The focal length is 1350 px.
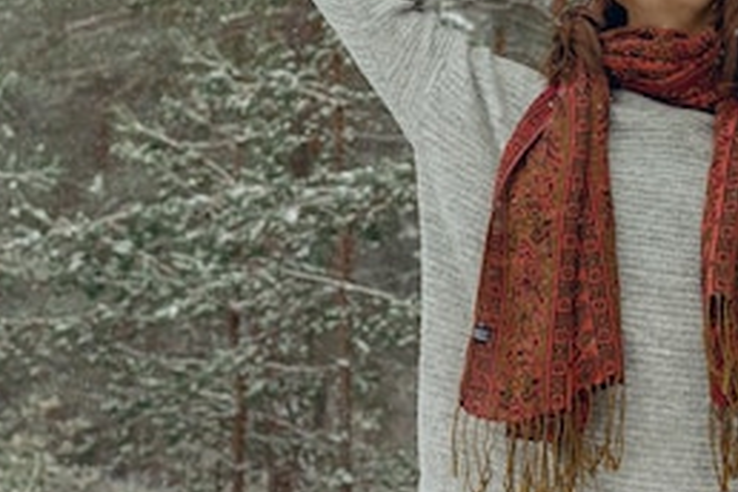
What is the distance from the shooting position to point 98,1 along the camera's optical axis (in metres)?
10.3

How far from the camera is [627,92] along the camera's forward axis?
208cm

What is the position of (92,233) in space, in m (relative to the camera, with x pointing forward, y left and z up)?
(8.11, 1.58, 0.09)

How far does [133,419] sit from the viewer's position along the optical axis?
354 inches

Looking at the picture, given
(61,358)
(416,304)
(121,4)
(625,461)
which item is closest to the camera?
(625,461)

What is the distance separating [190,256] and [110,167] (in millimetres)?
7068

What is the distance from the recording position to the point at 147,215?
7.93m

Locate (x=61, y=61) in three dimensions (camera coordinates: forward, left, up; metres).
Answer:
(11.63, 2.56, 1.56)

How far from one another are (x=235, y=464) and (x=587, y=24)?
22.4ft

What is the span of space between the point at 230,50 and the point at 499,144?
8119 millimetres

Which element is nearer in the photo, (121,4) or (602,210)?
(602,210)

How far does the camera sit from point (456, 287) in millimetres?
2076

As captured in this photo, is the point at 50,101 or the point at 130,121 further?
the point at 50,101

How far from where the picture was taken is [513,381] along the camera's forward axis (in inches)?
73.5

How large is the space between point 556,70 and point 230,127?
5.97 metres

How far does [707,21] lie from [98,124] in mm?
12648

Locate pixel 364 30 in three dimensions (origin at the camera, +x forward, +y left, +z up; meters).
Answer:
(2.16, 0.01, 0.34)

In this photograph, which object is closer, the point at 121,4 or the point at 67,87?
the point at 121,4

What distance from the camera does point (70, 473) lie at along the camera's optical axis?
28.5 ft

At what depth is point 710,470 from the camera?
1861 millimetres

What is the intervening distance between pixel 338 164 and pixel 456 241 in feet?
19.4

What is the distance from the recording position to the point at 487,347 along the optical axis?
1.93 metres

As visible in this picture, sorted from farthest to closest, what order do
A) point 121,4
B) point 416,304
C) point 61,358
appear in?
point 61,358
point 121,4
point 416,304
